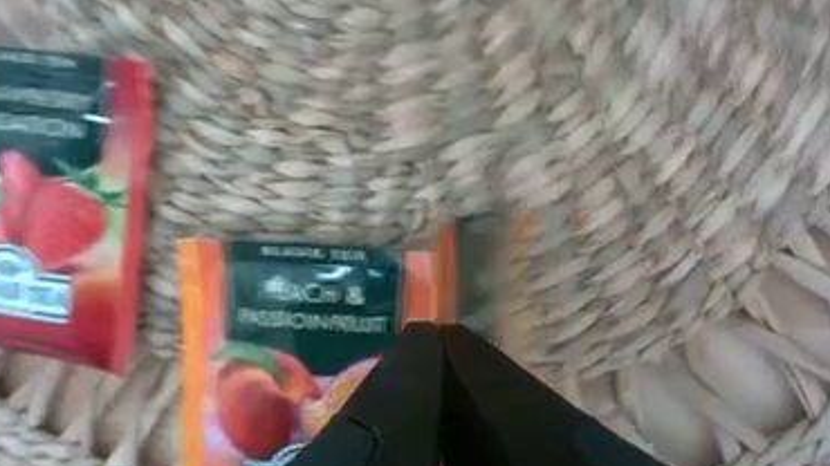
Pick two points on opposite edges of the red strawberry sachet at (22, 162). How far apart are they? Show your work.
True span: about 7.1 cm
Edges: (8, 346), (31, 52)
Span in the image = sqrt((31 - 8)^2 + (346 - 52)^2) = 295 px
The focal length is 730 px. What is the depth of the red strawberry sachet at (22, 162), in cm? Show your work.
Depth = focal length * true span / span in the image = 730 * 7.1 / 295 = 17.6 cm
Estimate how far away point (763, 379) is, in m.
0.16
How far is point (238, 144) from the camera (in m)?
0.17
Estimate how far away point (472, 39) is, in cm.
16.2
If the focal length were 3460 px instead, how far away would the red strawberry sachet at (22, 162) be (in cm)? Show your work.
Depth = focal length * true span / span in the image = 3460 * 7.1 / 295 = 83.3 cm
